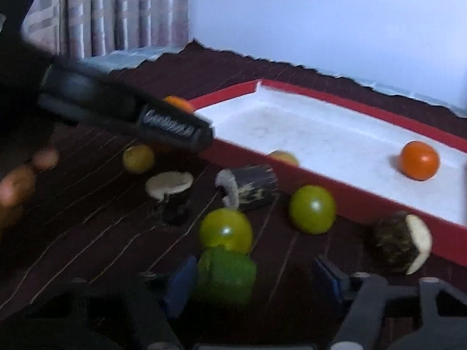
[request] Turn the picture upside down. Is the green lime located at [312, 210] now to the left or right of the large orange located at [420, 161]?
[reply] right
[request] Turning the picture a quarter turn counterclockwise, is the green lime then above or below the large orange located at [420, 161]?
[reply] below
